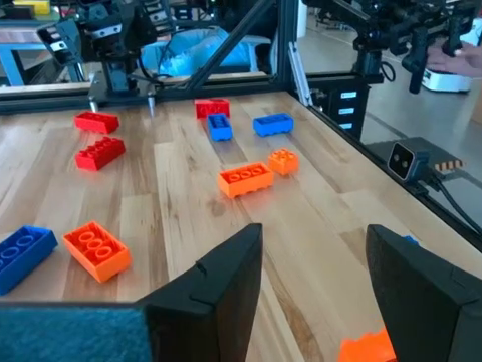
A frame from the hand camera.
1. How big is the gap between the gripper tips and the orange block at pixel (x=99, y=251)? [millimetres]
271 mm
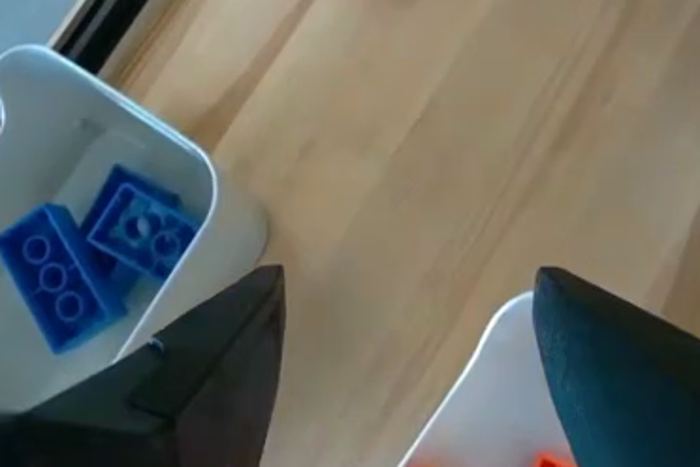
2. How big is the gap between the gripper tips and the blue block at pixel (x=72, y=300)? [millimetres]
238 mm
